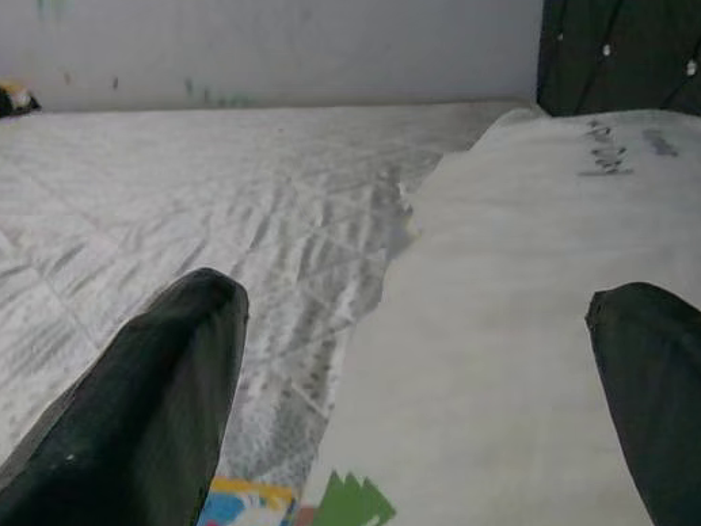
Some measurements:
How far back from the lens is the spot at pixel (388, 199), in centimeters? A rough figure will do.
79

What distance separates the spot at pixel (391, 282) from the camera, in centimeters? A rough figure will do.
36

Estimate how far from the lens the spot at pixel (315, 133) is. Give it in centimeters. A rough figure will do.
115

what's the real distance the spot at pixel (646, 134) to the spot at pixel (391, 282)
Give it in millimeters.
227

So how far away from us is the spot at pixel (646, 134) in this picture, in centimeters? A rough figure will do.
40

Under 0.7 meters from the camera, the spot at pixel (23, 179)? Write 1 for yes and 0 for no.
0

